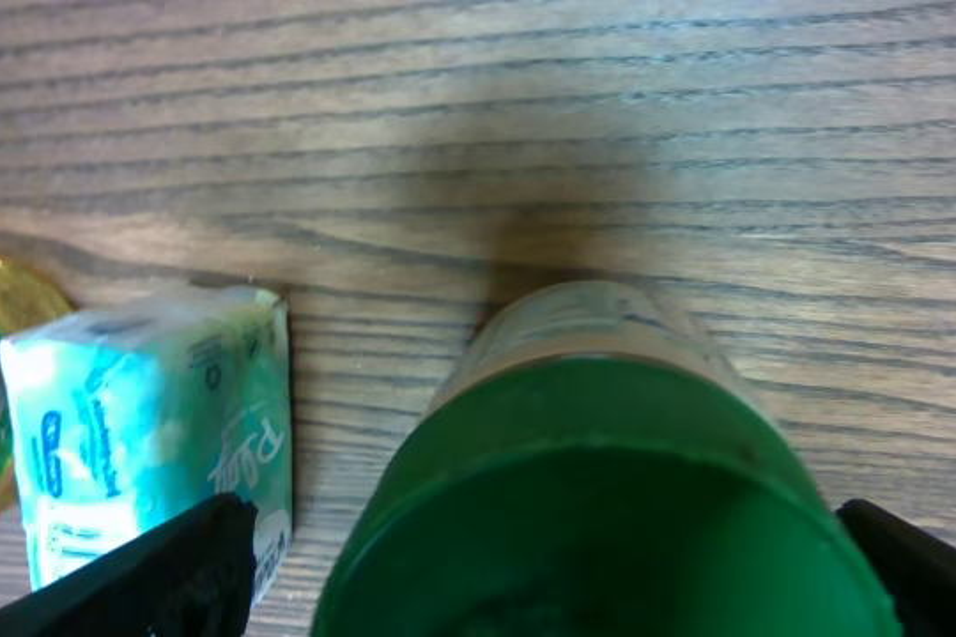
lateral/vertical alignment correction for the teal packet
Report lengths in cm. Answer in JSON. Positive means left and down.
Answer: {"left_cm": 6.7, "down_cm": -2.3}
